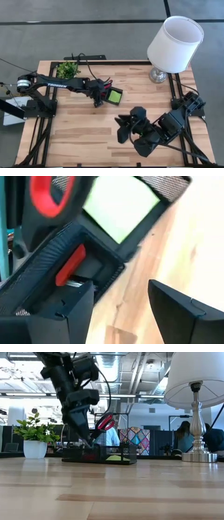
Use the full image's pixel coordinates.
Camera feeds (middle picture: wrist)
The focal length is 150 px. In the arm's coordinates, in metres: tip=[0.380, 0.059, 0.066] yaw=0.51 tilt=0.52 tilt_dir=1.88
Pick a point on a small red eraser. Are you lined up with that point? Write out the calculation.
Small red eraser: pixel (70, 263)
Spot straight below the gripper: (110, 286)
Offset right in the picture ≈ -0.044 m
Offset up in the picture ≈ 0.026 m
Picture right, in the arm's axes = (cos(yaw), sin(yaw)) = (cos(0.51), sin(0.51)) = (0.873, 0.488)
Picture up, in the arm's axes = (-sin(yaw), cos(yaw)) = (-0.488, 0.873)
Move = offset right · picture right + offset up · picture up = -0.044 · (0.873, 0.488) + 0.026 · (-0.488, 0.873) = (-0.051, 0.001) m
Goal = tip + move = (0.380, 0.059) + (-0.051, 0.001) = (0.329, 0.060) m
Distance to move = √((-0.051)² + 0.001²) = 0.051 m
Lined up (within 0.02 m)? 0.051 ≥ 0.02, so no
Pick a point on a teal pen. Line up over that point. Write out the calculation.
Teal pen: pixel (2, 227)
Spot straight below the gripper: (110, 286)
Offset right in the picture ≈ -0.077 m
Offset up in the picture ≈ 0.037 m
Picture right, in the arm's axes = (cos(yaw), sin(yaw)) = (cos(0.51), sin(0.51)) = (0.873, 0.488)
Picture up, in the arm's axes = (-sin(yaw), cos(yaw)) = (-0.488, 0.873)
Move = offset right · picture right + offset up · picture up = -0.077 · (0.873, 0.488) + 0.037 · (-0.488, 0.873) = (-0.085, -0.005) m
Goal = tip + move = (0.380, 0.059) + (-0.085, -0.005) = (0.295, 0.054) m
Distance to move = √((-0.085)² + (-0.005)²) = 0.085 m
Lined up before the move (within 0.02 m)? 0.085 ≥ 0.02, so no
